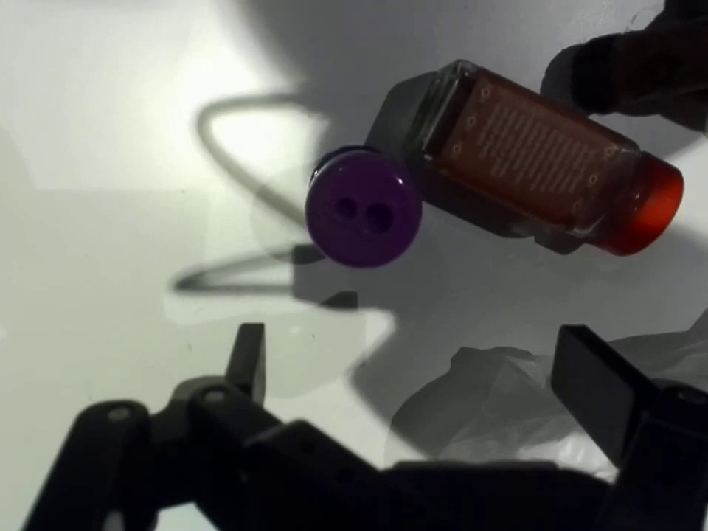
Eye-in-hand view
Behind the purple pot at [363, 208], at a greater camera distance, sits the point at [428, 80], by 2 in.
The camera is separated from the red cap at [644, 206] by 9 in.
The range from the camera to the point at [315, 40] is 10 in.
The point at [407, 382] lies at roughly 11 in from the camera.
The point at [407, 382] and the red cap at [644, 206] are 5 in apart.
